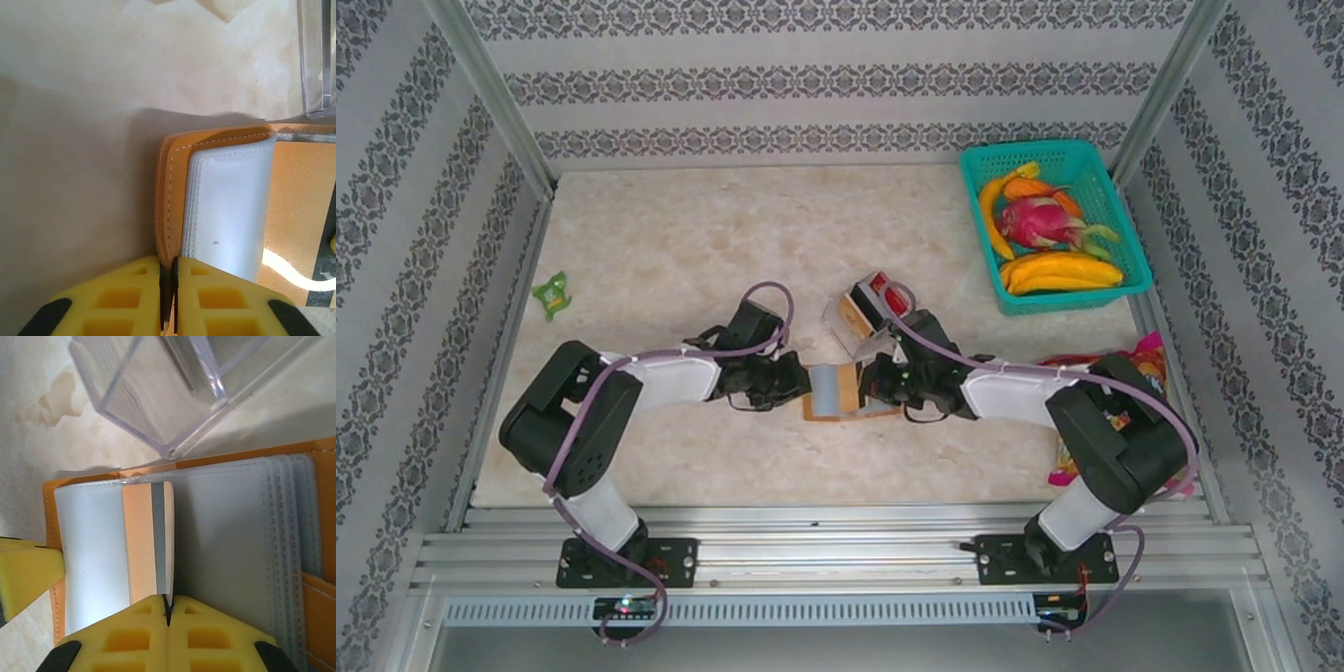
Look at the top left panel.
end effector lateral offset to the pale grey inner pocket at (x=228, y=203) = 2 centimetres right
